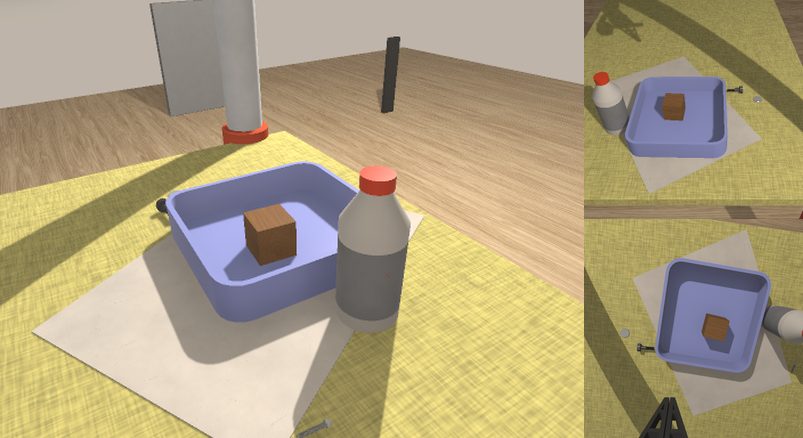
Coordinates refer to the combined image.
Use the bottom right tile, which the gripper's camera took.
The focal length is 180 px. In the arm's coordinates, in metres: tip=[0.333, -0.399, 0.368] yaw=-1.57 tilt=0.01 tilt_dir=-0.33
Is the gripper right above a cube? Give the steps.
Cube: pixel (715, 327)
Going straight down, the gripper lands at: (680, 322)
Offset right in the image ≈ 0.076 m
Offset up in the image ≈ -0.001 m
Image right, in the arm's axes = (cos(yaw), sin(yaw)) = (cos(-1.57), sin(-1.57)) = (0.001, -1.000)
Image up, in the arm's axes = (-sin(yaw), cos(yaw)) = (1.000, 0.001)
Move = offset right × image right + offset up × image up = 0.076 × (0.001, -1.000) + (-0.001) × (1.000, 0.001) = (-0.001, -0.076) m
New position = tip + move = (0.333, -0.399) + (-0.001, -0.076) = (0.332, -0.475) m
Distance to move = √((-0.001)² + (-0.076)²) = 0.076 m
Lined up (within 0.02 m)? 0.076 ≥ 0.02, so no
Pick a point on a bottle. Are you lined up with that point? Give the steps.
Bottle: pixel (793, 325)
Going straight down, the gripper lands at: (680, 322)
Offset right in the image ≈ 0.198 m
Offset up in the image ≈ 0.021 m
Image right, in the arm's axes = (cos(yaw), sin(yaw)) = (cos(-1.57), sin(-1.57)) = (0.001, -1.000)
Image up, in the arm's axes = (-sin(yaw), cos(yaw)) = (1.000, 0.001)
Move = offset right × image right + offset up × image up = 0.198 × (0.001, -1.000) + 0.021 × (1.000, 0.001) = (0.021, -0.198) m
New position = tip + move = (0.333, -0.399) + (0.021, -0.198) = (0.354, -0.597) m
Distance to move = √(0.021² + (-0.198)²) = 0.199 m
Lined up (within 0.02 m)? 0.199 ≥ 0.02, so no
